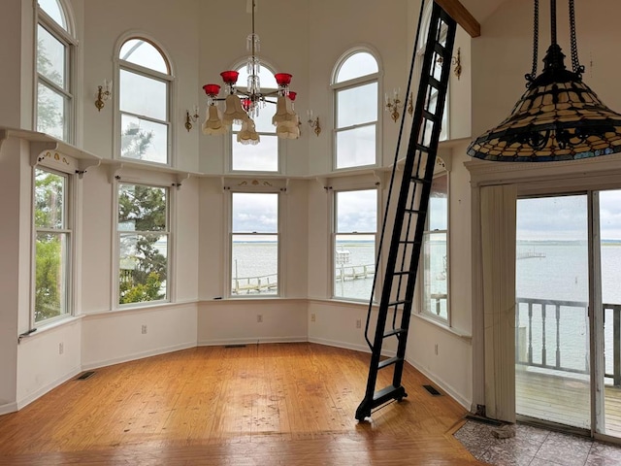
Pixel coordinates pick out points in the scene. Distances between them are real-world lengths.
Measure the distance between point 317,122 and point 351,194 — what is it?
1250mm

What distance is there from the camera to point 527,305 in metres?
3.68

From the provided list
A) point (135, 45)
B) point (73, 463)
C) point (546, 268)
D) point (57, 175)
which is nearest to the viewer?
point (73, 463)

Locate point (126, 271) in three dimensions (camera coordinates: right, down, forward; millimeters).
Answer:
(-2539, 529, 5734)

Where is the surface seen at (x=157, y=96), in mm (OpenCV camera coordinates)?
(-2207, -1969, 5996)

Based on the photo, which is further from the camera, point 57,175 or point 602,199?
point 57,175

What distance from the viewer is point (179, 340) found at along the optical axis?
246 inches

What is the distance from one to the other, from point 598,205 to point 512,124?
2121 millimetres

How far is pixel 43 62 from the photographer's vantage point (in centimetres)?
445

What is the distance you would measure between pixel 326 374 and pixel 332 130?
3.59 metres

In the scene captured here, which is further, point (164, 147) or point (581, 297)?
point (164, 147)

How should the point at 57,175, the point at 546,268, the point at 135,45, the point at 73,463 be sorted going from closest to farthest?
the point at 73,463, the point at 546,268, the point at 57,175, the point at 135,45

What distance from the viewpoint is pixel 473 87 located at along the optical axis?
395cm

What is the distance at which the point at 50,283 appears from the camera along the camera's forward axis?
4719mm

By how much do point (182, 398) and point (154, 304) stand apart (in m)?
1.98

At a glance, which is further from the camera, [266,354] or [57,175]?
[266,354]

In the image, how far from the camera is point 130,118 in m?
5.68

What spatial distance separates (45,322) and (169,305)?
174 cm

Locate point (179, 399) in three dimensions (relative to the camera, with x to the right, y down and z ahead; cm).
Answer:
(-136, 173, 431)

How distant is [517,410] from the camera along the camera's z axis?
3723mm

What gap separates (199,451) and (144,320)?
119 inches

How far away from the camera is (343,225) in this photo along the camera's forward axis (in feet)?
21.2

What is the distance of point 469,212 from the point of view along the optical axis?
13.6 ft
